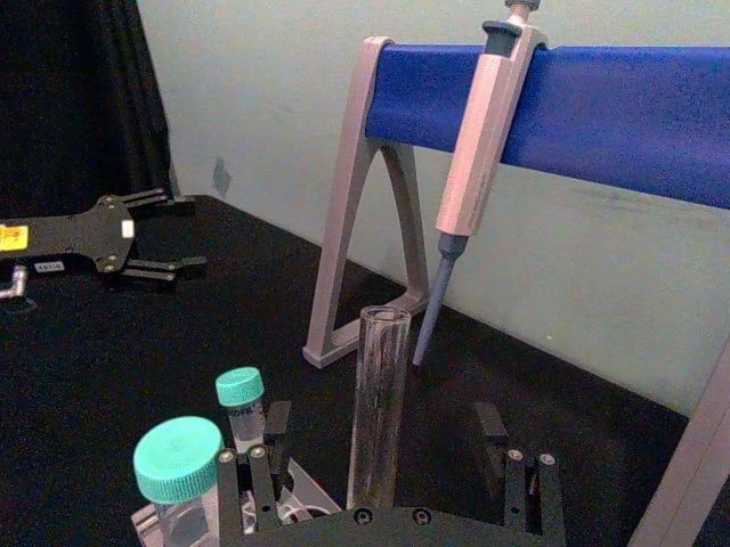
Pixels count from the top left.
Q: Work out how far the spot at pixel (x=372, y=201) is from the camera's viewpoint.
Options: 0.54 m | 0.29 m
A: 0.54 m
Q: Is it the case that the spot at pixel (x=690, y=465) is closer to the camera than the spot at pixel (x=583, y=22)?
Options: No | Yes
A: Yes
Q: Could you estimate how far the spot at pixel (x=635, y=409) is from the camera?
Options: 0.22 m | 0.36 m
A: 0.36 m
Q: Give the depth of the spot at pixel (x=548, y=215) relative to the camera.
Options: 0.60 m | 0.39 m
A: 0.39 m
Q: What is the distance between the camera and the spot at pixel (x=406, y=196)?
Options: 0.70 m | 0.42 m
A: 0.42 m
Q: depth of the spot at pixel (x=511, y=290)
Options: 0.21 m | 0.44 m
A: 0.44 m
